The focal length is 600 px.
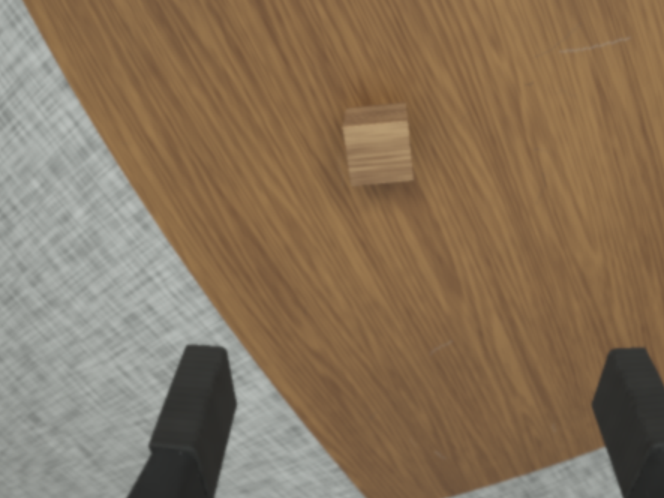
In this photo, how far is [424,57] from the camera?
23.7 centimetres

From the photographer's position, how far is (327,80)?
0.246 m

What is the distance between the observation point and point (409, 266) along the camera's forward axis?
0.954 feet

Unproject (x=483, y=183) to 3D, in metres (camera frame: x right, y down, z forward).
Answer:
(0.069, -0.030, 0.265)

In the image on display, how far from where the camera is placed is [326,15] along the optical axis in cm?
23.1

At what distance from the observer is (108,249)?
0.303 meters

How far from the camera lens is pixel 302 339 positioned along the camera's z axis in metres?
0.320

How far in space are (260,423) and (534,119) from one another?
0.798ft

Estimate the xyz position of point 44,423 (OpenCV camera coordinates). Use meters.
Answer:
(-0.210, 0.128, 0.388)

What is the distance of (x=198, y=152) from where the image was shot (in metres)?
0.268

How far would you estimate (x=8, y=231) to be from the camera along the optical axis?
0.303m

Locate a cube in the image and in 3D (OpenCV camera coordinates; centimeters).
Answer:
(378, 144), at (1.8, -4.1, 23.2)
